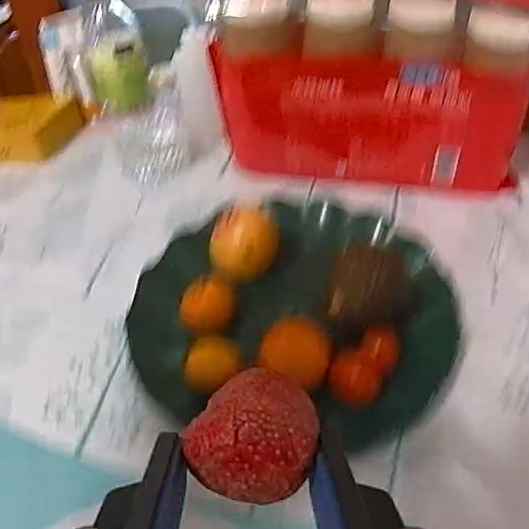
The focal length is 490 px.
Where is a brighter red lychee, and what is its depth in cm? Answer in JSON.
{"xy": [251, 445], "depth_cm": 10.5}
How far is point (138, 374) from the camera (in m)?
0.33
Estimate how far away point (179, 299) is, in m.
0.38
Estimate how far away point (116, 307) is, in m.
0.40
